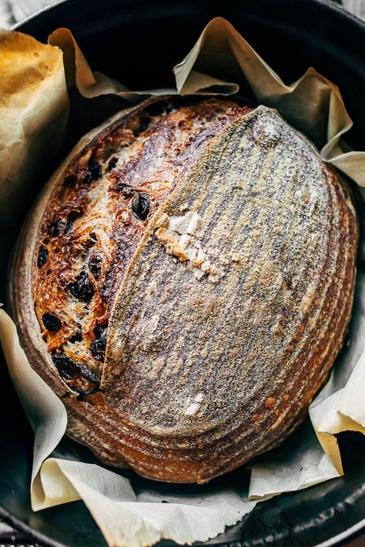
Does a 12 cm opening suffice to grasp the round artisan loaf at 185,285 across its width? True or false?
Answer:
false
